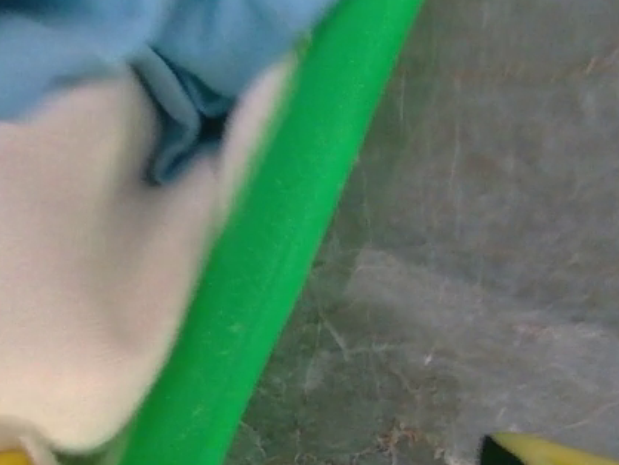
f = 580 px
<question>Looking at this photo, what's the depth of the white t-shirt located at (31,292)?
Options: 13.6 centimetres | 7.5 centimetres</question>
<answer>7.5 centimetres</answer>
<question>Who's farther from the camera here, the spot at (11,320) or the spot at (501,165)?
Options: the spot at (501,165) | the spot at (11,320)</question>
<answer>the spot at (501,165)</answer>
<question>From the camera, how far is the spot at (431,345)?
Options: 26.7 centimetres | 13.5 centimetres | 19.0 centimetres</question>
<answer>19.0 centimetres</answer>
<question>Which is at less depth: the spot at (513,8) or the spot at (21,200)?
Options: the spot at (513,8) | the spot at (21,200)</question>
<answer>the spot at (21,200)</answer>
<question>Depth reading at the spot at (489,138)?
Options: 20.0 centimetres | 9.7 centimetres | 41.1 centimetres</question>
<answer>20.0 centimetres</answer>
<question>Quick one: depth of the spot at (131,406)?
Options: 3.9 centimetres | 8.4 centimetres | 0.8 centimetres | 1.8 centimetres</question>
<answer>8.4 centimetres</answer>
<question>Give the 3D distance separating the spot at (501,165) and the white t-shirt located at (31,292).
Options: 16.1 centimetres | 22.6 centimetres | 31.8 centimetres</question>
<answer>16.1 centimetres</answer>
